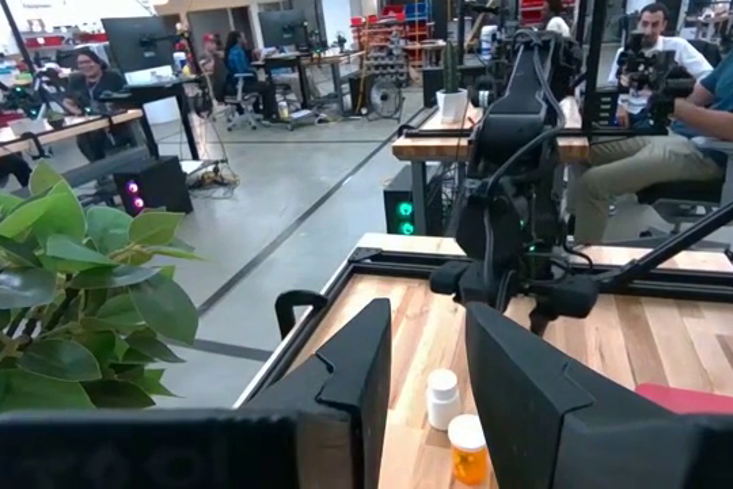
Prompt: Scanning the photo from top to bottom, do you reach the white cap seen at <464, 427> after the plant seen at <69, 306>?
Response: yes

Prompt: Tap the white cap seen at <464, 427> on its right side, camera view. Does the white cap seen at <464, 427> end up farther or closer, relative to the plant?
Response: closer

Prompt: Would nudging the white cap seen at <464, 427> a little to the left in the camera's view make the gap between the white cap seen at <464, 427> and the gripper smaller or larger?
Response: smaller

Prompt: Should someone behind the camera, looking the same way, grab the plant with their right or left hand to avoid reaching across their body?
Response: left

